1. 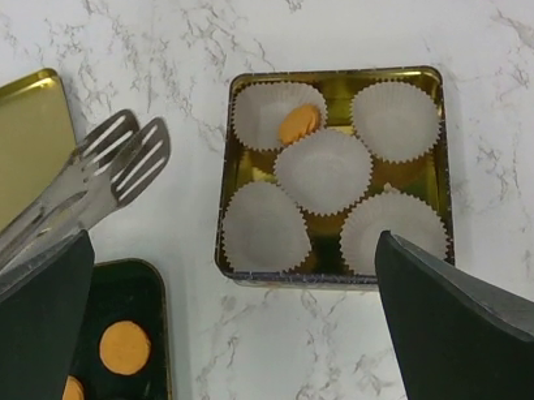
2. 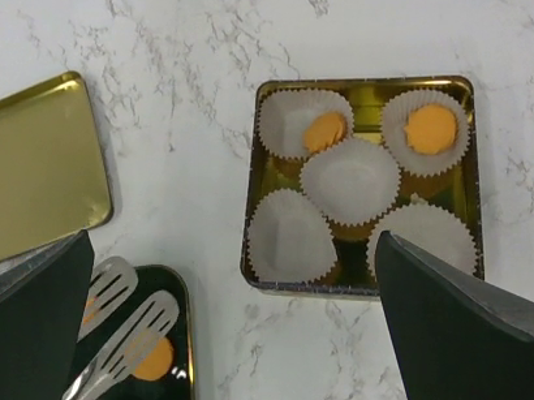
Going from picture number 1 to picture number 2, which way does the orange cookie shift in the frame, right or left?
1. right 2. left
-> 1
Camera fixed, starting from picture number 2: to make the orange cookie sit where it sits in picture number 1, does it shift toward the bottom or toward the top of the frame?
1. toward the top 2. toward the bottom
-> 2
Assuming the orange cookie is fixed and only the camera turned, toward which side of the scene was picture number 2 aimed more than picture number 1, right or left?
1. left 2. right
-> 1
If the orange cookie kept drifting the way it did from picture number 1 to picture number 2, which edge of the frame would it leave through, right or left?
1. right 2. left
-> 1
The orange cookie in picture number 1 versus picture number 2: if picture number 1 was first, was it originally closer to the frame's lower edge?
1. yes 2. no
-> 1
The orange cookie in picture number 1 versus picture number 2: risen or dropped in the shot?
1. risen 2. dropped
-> 2
